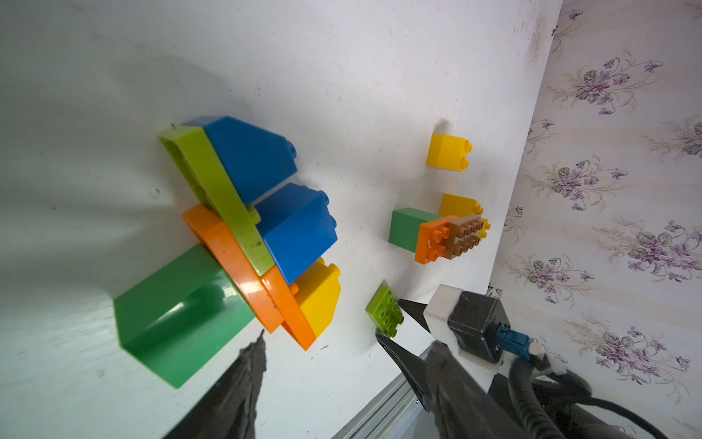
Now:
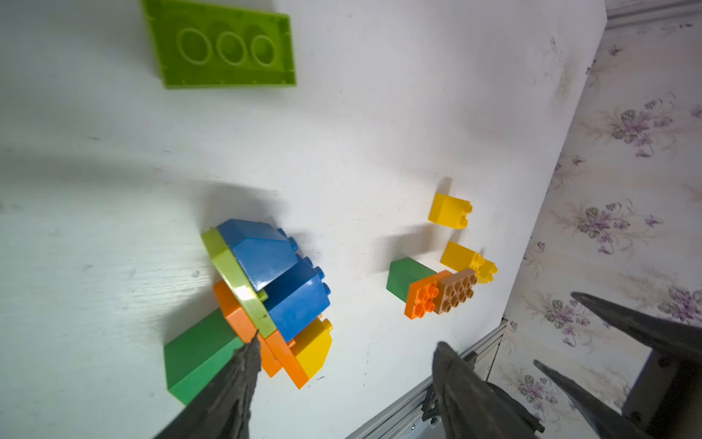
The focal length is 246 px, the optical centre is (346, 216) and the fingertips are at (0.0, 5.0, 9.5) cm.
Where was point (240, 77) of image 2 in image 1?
out of view
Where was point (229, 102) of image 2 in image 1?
out of view
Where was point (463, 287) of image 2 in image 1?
[471, 231]
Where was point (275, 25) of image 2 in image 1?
out of view
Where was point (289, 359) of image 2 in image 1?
[292, 309]
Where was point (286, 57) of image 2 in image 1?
out of view
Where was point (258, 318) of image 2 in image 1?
[250, 245]
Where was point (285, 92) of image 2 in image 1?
out of view
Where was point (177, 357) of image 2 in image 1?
[136, 305]
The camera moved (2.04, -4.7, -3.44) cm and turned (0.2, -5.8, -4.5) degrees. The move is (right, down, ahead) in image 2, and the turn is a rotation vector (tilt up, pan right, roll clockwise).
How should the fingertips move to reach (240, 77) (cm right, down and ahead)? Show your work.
Match in image 1: out of view, so can't triangulate
Depth ~ 12.6 cm
Right of the camera ~ -5.5 cm
Down from the camera ~ -6.7 cm
Offset = (right, down, depth) - fingertips = (-5.5, -6.7, 12.6) - (0.0, 5.0, 9.5) = (-5.5, -11.7, 3.1) cm
Between the fingers? no
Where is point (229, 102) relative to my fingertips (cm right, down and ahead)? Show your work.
Match in image 1: out of view, so can't triangulate
Depth ~ 13.4 cm
Right of the camera ~ -6.4 cm
Down from the camera ~ -5.8 cm
Offset = (right, down, depth) - fingertips = (-6.4, -5.8, 13.4) - (0.0, 5.0, 9.5) = (-6.4, -10.8, 3.9) cm
Between the fingers? no
